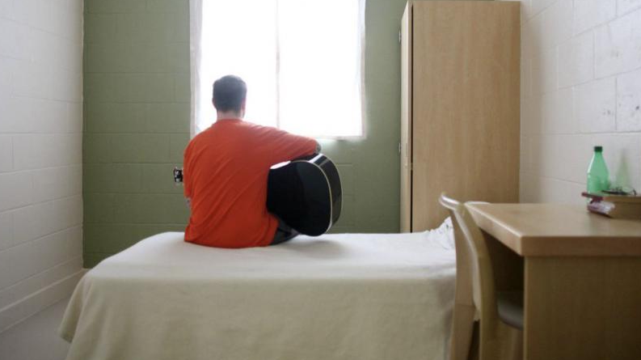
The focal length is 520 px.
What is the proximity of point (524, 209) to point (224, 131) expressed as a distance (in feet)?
4.67

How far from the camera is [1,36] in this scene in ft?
10.2

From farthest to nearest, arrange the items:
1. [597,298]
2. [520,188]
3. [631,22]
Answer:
[520,188], [631,22], [597,298]

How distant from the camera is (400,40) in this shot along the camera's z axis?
392cm

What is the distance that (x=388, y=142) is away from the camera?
3975 mm

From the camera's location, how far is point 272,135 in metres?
2.55

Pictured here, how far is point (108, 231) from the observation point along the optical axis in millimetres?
4109

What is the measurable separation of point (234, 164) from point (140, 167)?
6.21 feet

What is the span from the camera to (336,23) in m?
3.98

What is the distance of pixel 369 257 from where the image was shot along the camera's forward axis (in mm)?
2310

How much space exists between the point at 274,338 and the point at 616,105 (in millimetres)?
1646

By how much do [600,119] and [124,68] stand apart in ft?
11.0

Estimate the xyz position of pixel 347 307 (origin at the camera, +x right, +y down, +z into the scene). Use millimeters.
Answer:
(108, 509, 2075)

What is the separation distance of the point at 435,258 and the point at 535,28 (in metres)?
1.51

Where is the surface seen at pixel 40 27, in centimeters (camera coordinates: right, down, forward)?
(-184, -101, 351)

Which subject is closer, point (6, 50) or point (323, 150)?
point (6, 50)

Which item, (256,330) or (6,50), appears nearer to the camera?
(256,330)

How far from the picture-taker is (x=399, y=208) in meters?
3.98

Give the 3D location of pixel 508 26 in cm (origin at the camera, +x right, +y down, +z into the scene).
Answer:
(114, -94, 312)

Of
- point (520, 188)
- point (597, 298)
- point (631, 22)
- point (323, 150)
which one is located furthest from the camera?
point (323, 150)

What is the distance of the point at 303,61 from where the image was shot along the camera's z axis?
4005 millimetres

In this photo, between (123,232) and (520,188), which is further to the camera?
(123,232)

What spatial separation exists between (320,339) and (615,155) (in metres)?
1.38
